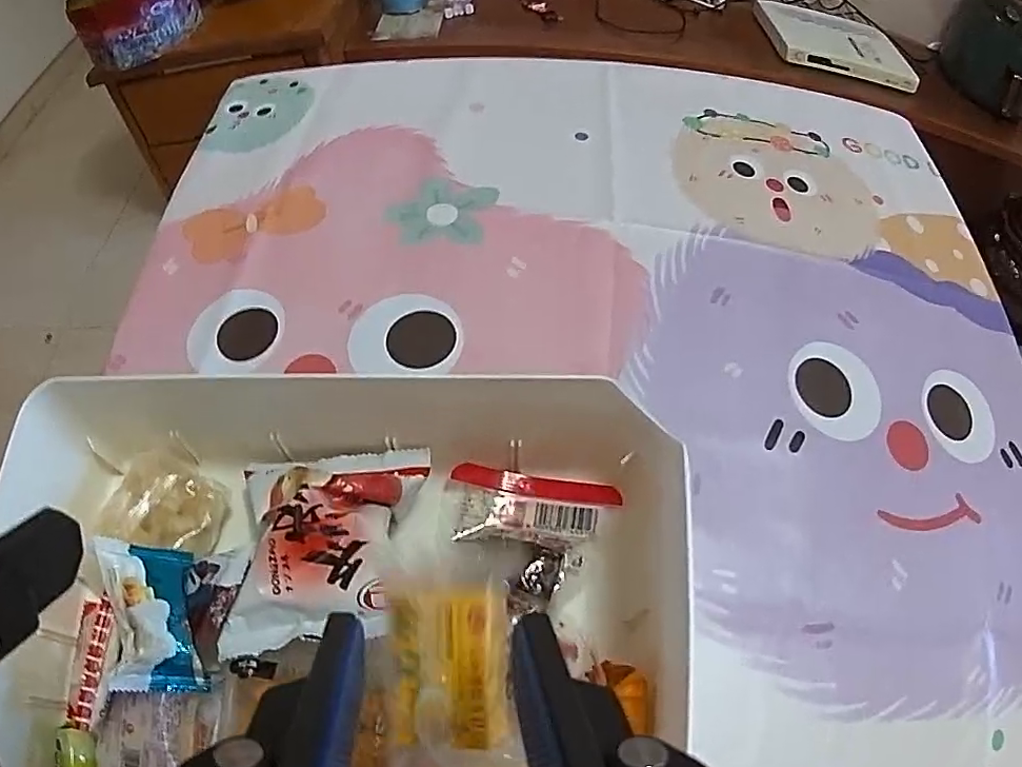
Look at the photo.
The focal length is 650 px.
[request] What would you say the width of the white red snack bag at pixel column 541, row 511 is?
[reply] 3.2 centimeters.
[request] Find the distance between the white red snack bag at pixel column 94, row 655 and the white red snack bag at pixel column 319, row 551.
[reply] 12.0 centimeters.
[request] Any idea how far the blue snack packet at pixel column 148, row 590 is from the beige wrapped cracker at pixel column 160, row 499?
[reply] 6.9 centimeters.
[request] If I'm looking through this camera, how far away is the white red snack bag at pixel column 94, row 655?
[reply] 25.5 centimeters.
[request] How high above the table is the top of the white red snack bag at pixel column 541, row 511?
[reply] 1.8 centimeters.
